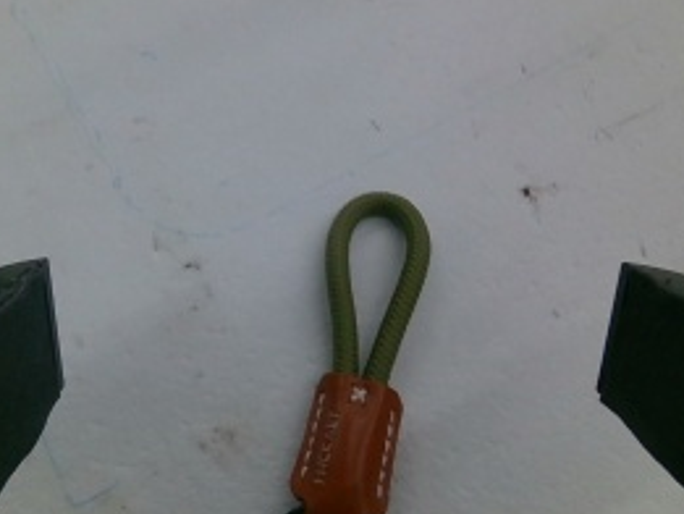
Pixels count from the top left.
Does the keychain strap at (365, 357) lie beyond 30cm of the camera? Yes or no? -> No.
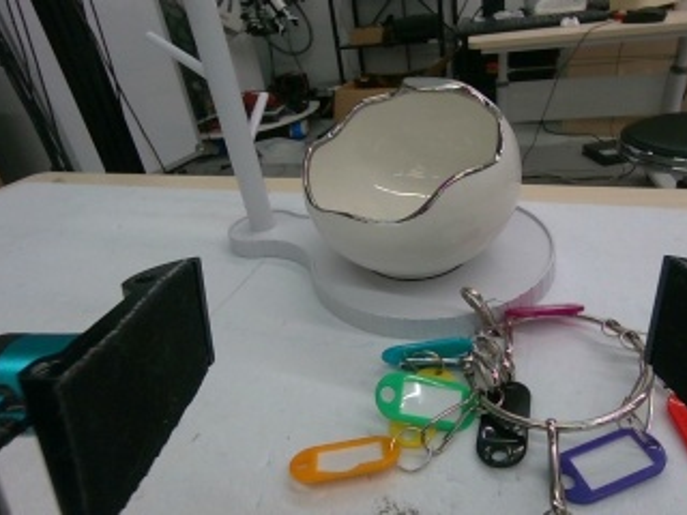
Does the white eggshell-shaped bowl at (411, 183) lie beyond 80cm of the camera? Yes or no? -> No.
